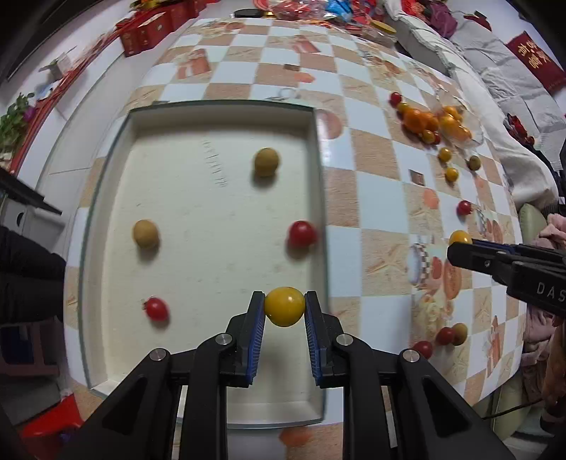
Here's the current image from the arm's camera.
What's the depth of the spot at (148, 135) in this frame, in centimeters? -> Roughly 19.2 centimeters from the viewpoint.
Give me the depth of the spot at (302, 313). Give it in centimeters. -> About 10.9 centimeters from the camera.
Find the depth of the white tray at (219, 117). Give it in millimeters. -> 199 millimeters or so.
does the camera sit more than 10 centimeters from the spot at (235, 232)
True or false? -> true
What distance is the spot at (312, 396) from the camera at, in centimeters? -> That's 15.3 centimeters.
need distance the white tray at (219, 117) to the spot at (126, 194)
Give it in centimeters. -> About 12.7 centimeters, straight-line.
